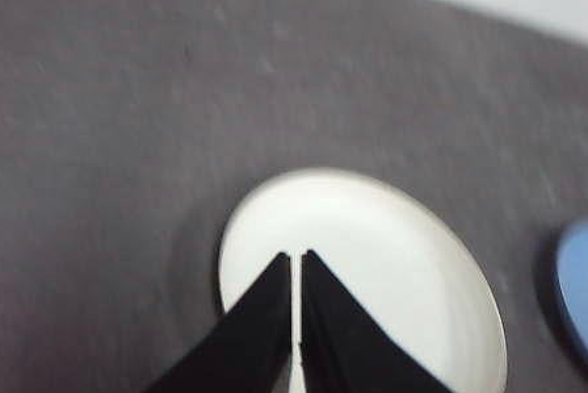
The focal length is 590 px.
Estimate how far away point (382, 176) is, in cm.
51.6
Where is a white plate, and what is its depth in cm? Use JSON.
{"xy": [390, 250], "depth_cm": 45.6}
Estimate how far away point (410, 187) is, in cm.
52.0
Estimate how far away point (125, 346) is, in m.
0.332
